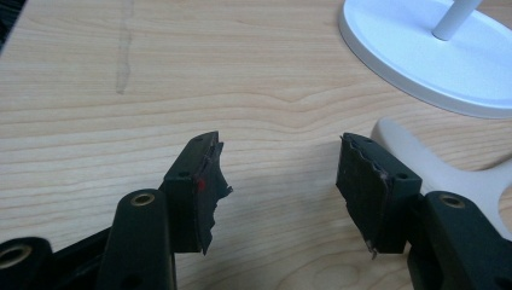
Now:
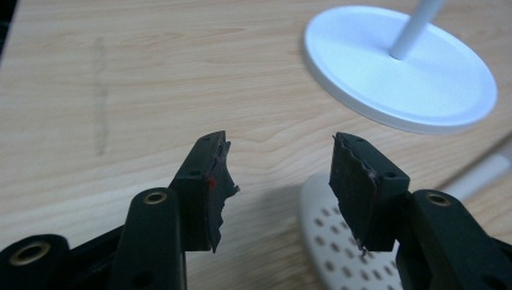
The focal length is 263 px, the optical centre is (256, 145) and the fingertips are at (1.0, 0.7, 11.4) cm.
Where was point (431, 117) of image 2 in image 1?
[479, 99]
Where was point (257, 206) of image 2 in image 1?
[285, 163]
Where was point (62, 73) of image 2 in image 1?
[89, 15]
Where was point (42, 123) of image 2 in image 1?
[63, 58]
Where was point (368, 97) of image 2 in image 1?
[410, 72]
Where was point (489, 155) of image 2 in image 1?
out of view
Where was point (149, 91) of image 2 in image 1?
[176, 41]
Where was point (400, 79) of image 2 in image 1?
[443, 58]
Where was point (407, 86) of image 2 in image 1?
[451, 66]
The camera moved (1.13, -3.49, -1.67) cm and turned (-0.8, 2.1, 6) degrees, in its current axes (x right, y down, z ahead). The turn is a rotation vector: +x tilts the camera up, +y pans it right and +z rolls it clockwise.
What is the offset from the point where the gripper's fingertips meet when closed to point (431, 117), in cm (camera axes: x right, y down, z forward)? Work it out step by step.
Same point in image 1: (479, 99)
Lens distortion: small
With the camera's turn undone = (479, 99) rotated by (0.8, -2.1, -6) degrees = (458, 75)
Shift in y = 75 - 117 = -42 px
Pixels from centre = 75 - 145 = -70 px
Depth = (focal length * move down - pixels from centre * move ahead) / shift = (263 * (-3.49) - (-70) * (-1.67)) / (-42) = (-917.87 - 116.9) / (-42) = -1034.77 / (-42) = 24.6 cm
Right of the camera ≈ 16.6 cm
Down from the camera ≈ -2.6 cm
From the fingertips = (right, down, depth) - fingertips = (16.6, -2.6, 24.6) - (1.0, 0.7, 11.4) = (15.6, -3.3, 13.2) cm
Between the fingers? no
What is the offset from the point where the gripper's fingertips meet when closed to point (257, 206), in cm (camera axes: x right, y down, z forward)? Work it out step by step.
Same point in image 1: (285, 163)
Lens distortion: small
With the camera's turn undone = (285, 163) rotated by (0.8, -2.1, -6) degrees = (277, 157)
Shift in y = 157 - 206 = -49 px
Pixels from centre = 157 - 145 = 12 px
Depth = (focal length * move down - pixels from centre * move ahead) / shift = (263 * (-3.49) - 12 * (-1.67)) / (-49) = (-917.87 - (-20.04)) / (-49) = -897.83 / (-49) = 18.3 cm
Right of the camera = (x - centre x) * depth / focal length = (257 - 256) * 18.3 / 263 = 0.1 cm
Down from the camera = (y - centre y) * depth / focal length = (206 - 145) * 18.3 / 263 = 4.2 cm
From the fingertips = (right, down, depth) - fingertips = (0.1, 4.2, 18.3) - (1.0, 0.7, 11.4) = (-0.9, 3.5, 6.9) cm
Between the fingers? no
